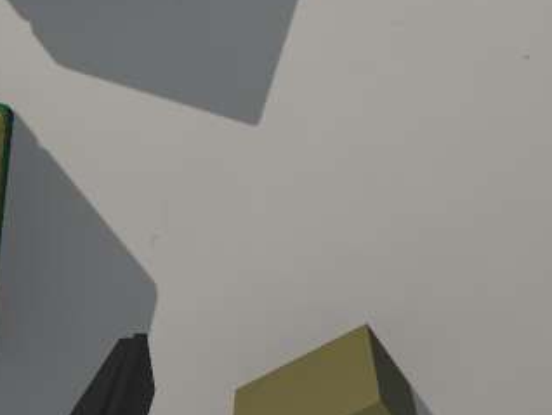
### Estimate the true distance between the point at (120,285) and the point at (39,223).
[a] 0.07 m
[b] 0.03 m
b

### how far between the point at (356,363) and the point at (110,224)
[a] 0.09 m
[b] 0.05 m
a

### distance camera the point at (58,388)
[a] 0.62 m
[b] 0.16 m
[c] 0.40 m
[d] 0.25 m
d

